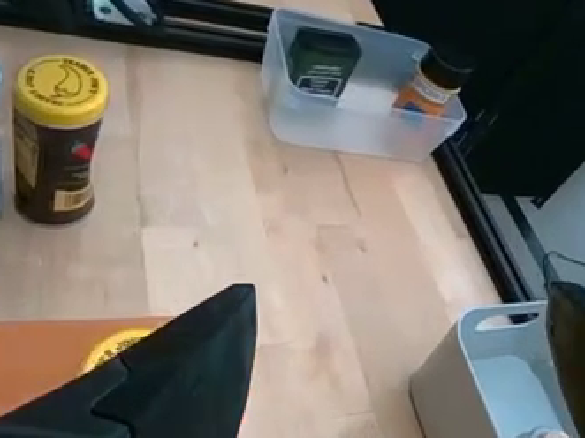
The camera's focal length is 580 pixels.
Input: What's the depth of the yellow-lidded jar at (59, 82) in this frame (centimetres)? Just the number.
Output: 32
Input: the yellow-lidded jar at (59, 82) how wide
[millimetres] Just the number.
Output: 48
